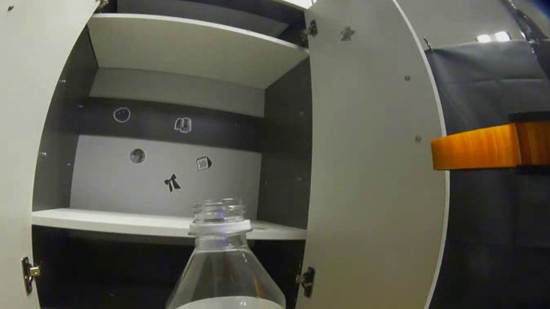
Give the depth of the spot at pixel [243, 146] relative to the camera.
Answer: 73.1 cm
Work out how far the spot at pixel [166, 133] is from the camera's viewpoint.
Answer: 63.6 cm
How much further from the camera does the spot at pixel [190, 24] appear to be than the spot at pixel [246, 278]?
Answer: 37.1 cm
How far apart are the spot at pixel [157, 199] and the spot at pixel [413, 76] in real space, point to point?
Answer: 62.3 cm
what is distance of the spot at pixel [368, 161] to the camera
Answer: 36.6 cm
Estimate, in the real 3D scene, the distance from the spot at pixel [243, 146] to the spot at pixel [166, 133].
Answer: 21.8 cm
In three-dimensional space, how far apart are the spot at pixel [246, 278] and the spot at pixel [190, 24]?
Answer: 55.4 cm
